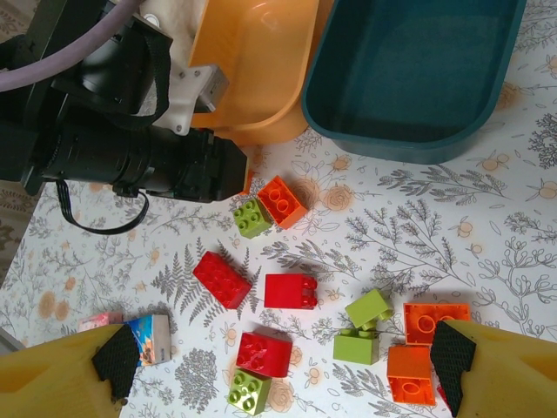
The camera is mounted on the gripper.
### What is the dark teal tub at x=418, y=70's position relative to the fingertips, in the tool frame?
Measured from the fingertips in the gripper frame, the dark teal tub lies 14.3 cm right, 5.4 cm up and 30.5 cm forward.

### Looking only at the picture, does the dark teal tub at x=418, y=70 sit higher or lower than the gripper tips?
In the picture, the dark teal tub at x=418, y=70 appears higher than the gripper tips.

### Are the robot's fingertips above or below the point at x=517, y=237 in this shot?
The robot's fingertips appear below the point at x=517, y=237 in the shot.

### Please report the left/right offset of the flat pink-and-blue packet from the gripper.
Seen from the wrist camera, the flat pink-and-blue packet is offset from the fingertips by 14.1 cm left.

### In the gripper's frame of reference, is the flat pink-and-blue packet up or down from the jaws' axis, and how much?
The up/down offset of the flat pink-and-blue packet from the tool axis, in the gripper's frame, is 21.5 cm down.

